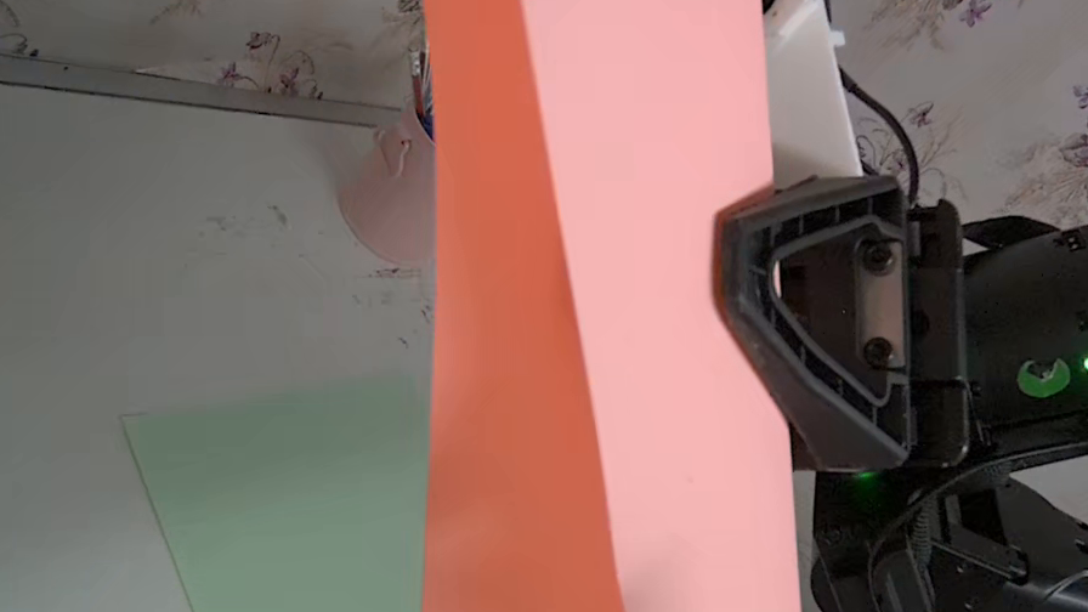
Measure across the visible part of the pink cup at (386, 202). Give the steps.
Real size ≈ 10.5 cm
Endpoints: (385, 259), (388, 125)
Size in pixels = √((388 - 385)² + (259 - 125)²) = 134 px
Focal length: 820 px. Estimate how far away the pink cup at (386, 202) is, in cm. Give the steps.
Depth = focal length · real size / size in pixels = 820 · 10.5 / 134 = 64.3 cm
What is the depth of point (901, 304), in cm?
20.0
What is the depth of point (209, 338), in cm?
53.5
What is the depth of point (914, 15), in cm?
77.8
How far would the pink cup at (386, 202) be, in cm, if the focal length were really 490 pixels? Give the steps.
Depth = focal length · real size / size in pixels = 490 · 10.5 / 134 = 38.4 cm
